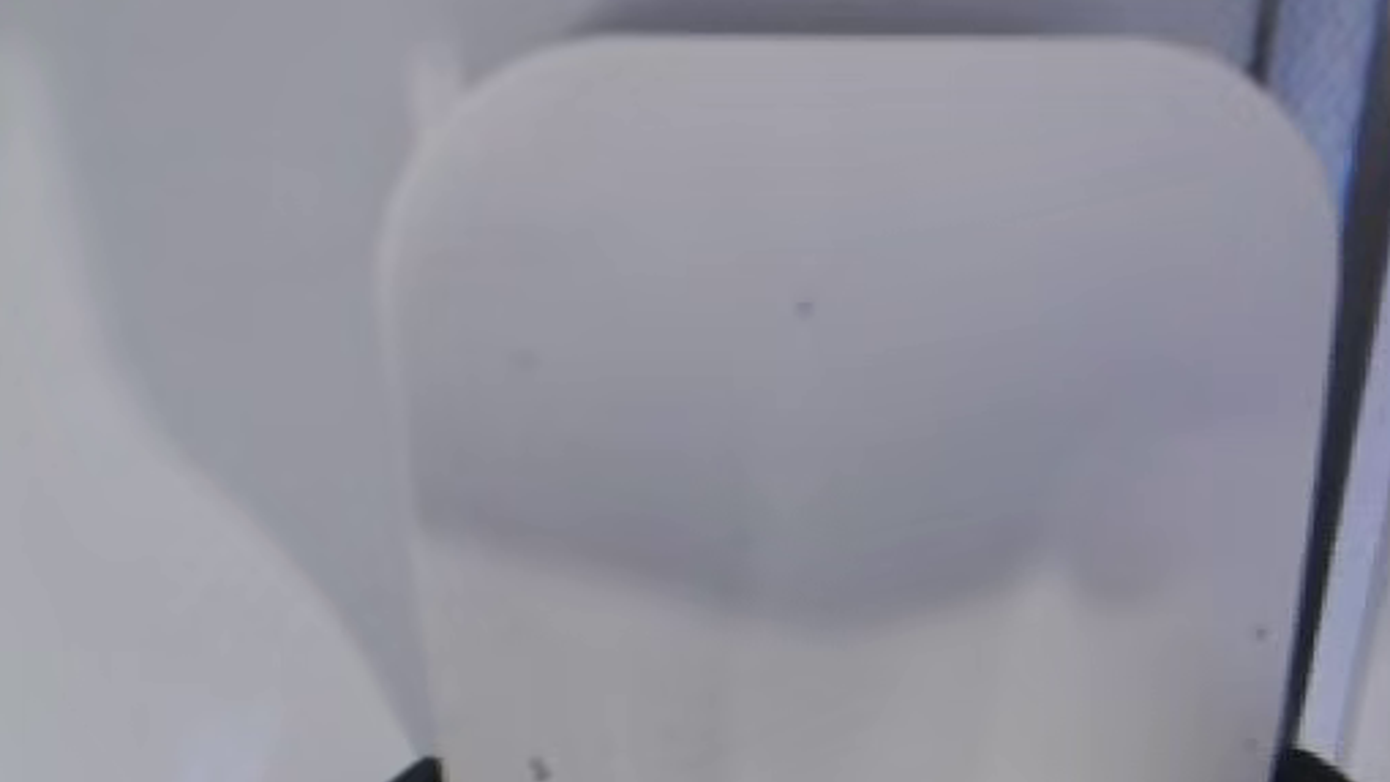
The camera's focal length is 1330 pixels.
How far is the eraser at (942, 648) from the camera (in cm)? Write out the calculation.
Actual span: about 6.4 cm
Edge pixels: (426, 648), (1287, 648)
Apparent span = 1287 - 426 = 861 px
Distance from the camera = focal length * actual span / apparent span = 1330 * 6.4 / 861 = 9.9 cm
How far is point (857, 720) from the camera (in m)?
0.101
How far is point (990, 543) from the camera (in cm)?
9.6
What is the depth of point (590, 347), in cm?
8.8
